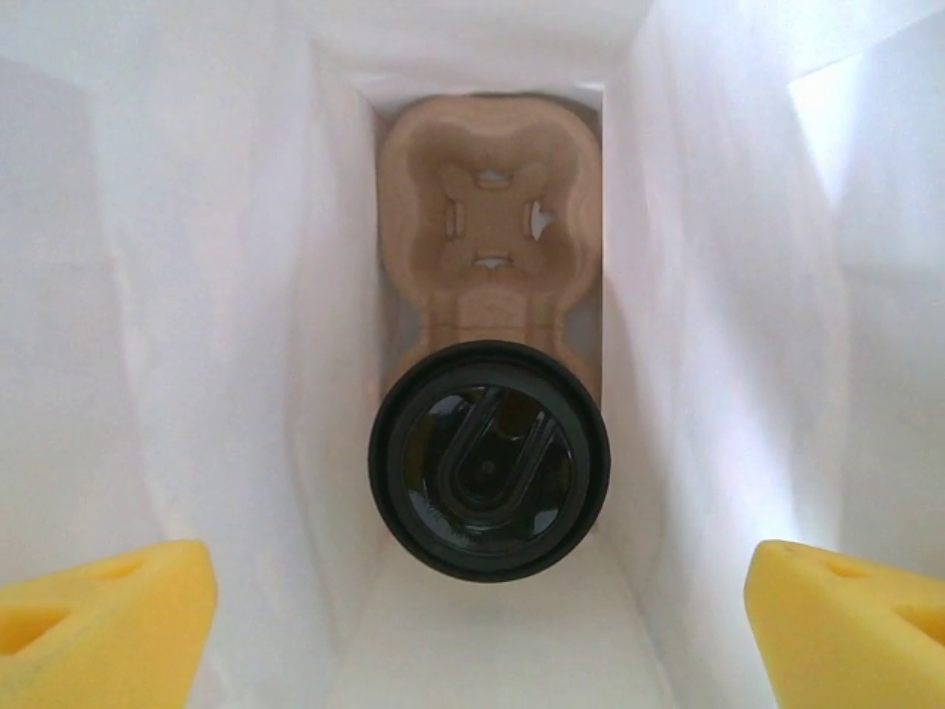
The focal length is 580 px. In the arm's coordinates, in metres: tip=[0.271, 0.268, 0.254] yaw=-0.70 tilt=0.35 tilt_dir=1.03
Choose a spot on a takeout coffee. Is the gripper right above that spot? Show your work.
Takeout coffee: at (488, 463)
Spot straight below the gripper: (498, 420)
Gap right in the image ≈ -0.004 m
Gap up in the image ≈ -0.016 m
Image right, in the arm's axes = (cos(yaw), sin(yaw)) = (cos(-0.70), sin(-0.70)) = (0.765, -0.644)
Image up, in the arm's axes = (-sin(yaw), cos(yaw)) = (0.644, 0.765)
Move = gap right * image right + gap up * image up = -0.004 * (0.765, -0.644) + (-0.016) * (0.644, 0.765) = (-0.013, -0.010) m
Target = tip + move = (0.271, 0.268) + (-0.013, -0.010) = (0.258, 0.258) m
Length of the move = sqrt((-0.013)^2 + (-0.010)^2) = 0.016 m
Lined up (within 0.02 m)? 0.016 < 0.02, so yes
